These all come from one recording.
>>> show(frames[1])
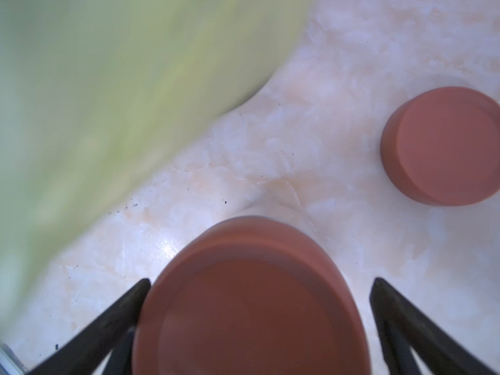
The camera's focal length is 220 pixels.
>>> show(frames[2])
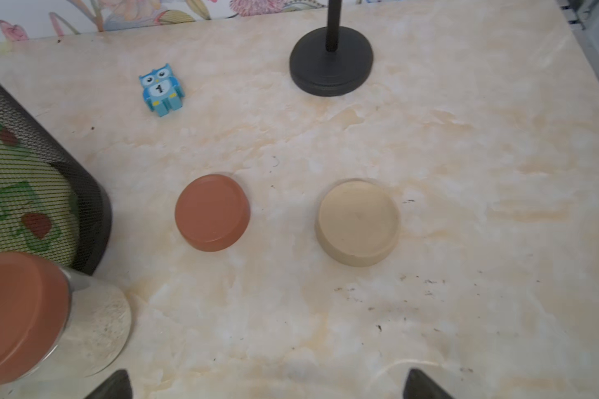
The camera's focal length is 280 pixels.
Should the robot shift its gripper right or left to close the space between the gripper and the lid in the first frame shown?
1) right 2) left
1)
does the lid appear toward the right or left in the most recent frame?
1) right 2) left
2)
